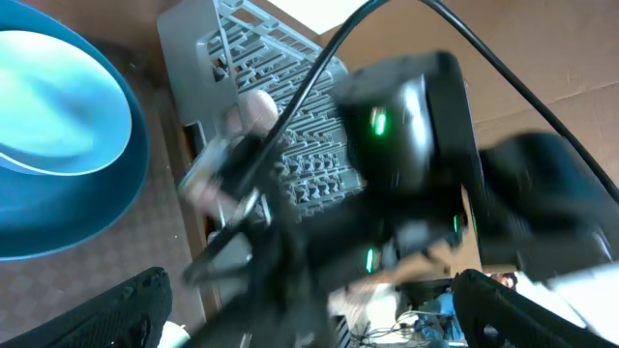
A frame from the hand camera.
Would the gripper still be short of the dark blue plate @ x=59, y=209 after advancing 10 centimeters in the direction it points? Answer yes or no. Yes
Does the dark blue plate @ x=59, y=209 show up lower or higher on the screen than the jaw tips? Higher
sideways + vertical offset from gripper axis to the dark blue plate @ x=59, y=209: Left 21.9 centimeters, then down 7.4 centimeters
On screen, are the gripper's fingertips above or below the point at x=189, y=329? Above
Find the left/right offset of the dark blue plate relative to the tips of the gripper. Left 21.9 centimeters
